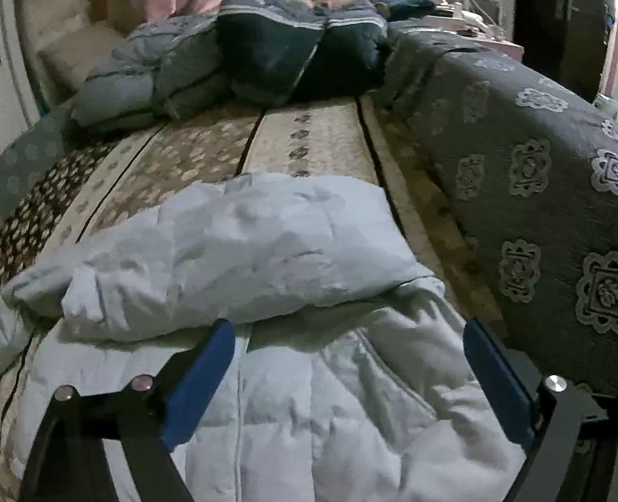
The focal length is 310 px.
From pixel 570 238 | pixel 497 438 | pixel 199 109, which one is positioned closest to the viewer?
pixel 497 438

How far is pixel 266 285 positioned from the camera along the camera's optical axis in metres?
0.290

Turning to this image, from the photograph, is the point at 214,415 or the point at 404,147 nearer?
the point at 214,415

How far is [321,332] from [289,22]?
0.924m

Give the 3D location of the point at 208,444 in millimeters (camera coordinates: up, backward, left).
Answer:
(-164, -219, 91)

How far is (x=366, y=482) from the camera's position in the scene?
0.181 m

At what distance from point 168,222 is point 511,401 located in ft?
1.346

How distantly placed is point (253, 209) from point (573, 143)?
0.359 metres

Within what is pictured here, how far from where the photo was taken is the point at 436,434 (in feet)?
0.635

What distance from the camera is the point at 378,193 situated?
1.357ft

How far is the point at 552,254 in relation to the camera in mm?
243

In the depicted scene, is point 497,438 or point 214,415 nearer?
point 497,438

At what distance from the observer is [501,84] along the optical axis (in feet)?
1.110

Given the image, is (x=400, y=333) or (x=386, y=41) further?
(x=386, y=41)

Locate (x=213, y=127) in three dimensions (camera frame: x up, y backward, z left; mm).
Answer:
(372, -869, 305)

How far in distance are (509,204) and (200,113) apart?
3.357 ft

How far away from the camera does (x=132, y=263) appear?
347mm

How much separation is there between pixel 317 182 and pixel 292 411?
0.262 m

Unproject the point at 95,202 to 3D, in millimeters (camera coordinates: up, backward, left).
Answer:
(115, -681, 578)

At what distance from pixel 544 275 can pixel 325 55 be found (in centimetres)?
88.5

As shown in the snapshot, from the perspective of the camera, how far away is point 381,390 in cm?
23.6

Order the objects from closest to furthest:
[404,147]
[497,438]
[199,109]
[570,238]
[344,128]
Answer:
[497,438]
[570,238]
[404,147]
[344,128]
[199,109]

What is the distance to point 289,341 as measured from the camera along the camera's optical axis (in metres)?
0.307
